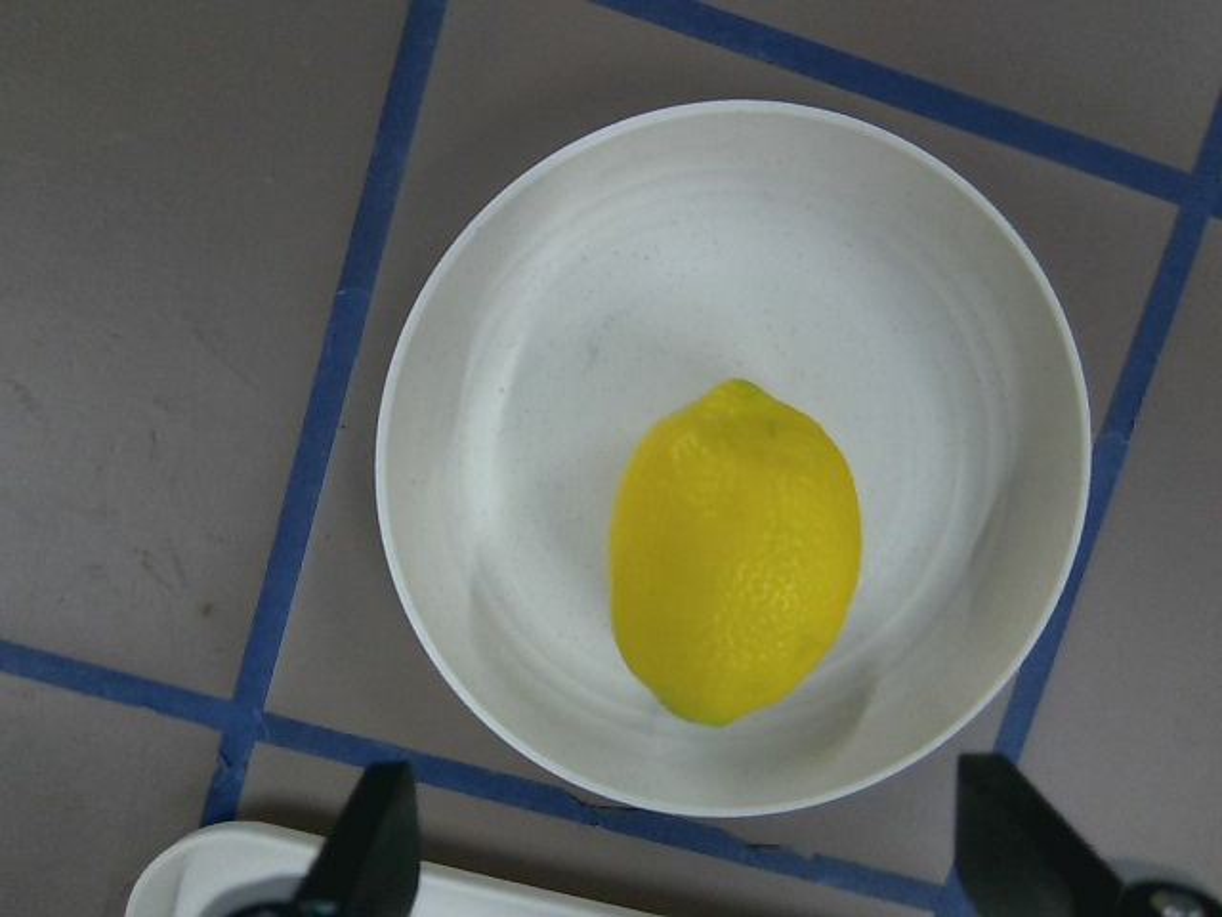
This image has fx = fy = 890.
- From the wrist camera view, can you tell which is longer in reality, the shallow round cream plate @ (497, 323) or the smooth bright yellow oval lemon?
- The shallow round cream plate
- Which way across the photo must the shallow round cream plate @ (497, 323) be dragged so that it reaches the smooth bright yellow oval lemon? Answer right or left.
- Right
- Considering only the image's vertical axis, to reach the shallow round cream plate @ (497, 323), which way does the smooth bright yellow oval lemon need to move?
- Up
